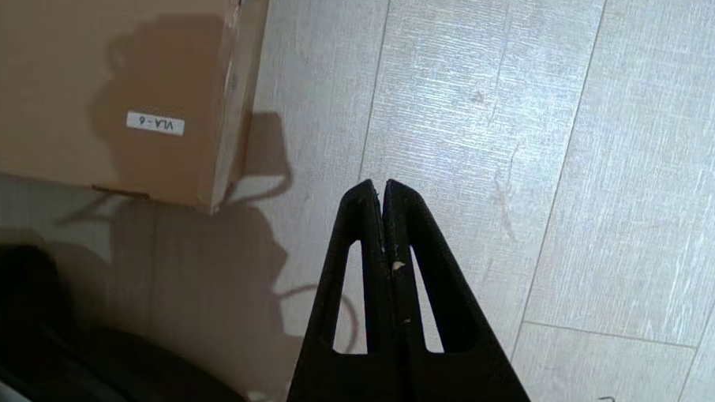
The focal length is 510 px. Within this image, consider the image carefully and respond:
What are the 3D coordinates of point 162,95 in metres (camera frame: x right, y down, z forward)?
(-0.132, -0.071, 0.339)

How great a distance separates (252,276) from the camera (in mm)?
523

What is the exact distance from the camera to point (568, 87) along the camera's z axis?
18.96 inches

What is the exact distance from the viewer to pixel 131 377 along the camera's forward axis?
366 mm

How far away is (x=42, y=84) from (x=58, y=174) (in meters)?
0.062

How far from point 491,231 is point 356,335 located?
0.178 meters

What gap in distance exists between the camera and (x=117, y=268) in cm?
51.8

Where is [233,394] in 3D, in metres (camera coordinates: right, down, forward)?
(-0.136, 0.211, 0.544)

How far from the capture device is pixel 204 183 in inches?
13.59

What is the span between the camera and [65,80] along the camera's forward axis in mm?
337

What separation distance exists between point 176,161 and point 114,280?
0.811 ft

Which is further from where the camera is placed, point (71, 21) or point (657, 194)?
point (657, 194)

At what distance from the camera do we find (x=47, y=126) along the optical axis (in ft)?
1.117

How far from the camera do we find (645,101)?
0.486 m

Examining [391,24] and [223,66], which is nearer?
[223,66]

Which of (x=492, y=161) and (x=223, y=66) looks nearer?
(x=223, y=66)

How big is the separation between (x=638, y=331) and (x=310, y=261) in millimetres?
355

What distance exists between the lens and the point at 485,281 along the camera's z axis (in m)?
0.527

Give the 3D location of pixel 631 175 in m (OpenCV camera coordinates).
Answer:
(0.265, -0.024, 0.502)

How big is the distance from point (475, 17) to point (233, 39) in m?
0.235

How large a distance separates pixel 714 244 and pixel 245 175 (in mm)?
476
